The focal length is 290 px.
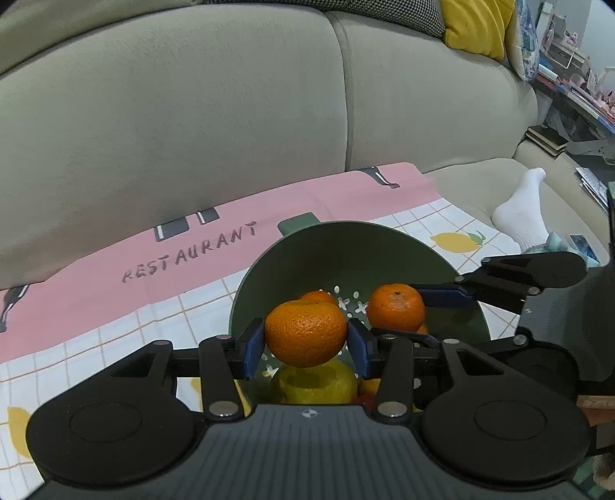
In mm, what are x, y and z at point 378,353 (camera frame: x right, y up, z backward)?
(26, -36, -101)

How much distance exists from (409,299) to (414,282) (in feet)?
0.300

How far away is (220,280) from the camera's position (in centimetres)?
28.3

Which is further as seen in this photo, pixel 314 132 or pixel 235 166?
pixel 314 132

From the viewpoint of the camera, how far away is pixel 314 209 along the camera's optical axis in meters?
0.362

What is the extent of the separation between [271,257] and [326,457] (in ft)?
0.554

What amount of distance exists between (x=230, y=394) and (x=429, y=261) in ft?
0.707

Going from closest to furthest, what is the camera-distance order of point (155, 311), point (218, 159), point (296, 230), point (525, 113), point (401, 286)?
point (401, 286) → point (296, 230) → point (155, 311) → point (218, 159) → point (525, 113)

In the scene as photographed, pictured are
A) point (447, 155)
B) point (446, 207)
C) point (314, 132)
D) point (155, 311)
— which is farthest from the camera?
point (447, 155)

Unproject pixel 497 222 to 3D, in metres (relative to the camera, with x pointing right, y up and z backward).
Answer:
(0.339, 0.062, -0.434)

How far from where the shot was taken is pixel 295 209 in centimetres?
35.8

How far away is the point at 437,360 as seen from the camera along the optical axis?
0.089 metres

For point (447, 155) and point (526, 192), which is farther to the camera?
point (447, 155)

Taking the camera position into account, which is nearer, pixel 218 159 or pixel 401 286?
pixel 401 286

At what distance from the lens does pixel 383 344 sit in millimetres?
105

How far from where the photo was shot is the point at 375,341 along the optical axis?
108 mm

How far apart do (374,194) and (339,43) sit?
0.248 m

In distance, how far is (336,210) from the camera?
36.7 centimetres

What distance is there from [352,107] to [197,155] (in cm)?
24.4

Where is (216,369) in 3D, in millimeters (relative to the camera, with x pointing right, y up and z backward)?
(-28, -34, -79)

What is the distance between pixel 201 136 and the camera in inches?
12.20

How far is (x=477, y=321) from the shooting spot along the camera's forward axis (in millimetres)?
204

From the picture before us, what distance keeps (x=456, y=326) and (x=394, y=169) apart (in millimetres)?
312
